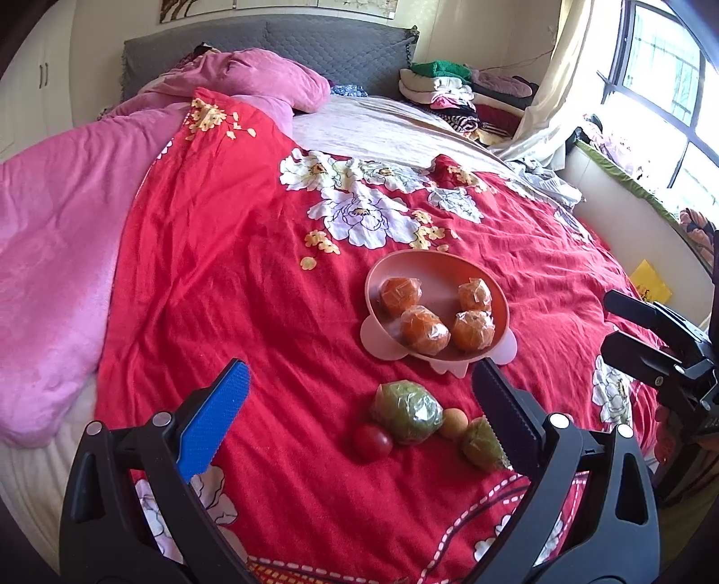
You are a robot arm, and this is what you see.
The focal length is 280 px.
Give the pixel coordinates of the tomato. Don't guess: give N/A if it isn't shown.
<371, 441>

